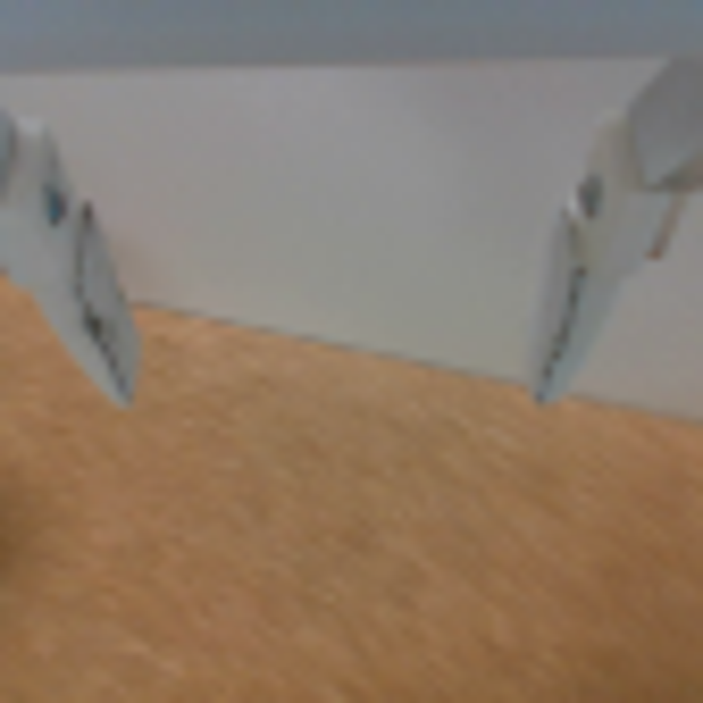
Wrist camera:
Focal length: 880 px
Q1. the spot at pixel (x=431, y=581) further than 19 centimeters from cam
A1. yes

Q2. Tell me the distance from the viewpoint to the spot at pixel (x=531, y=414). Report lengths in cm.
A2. 45.9

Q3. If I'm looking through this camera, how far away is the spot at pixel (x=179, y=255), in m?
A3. 0.516

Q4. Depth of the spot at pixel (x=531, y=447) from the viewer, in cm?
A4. 44.5

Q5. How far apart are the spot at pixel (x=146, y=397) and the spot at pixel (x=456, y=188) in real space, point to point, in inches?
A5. 7.7

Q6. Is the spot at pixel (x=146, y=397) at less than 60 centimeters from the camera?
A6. yes

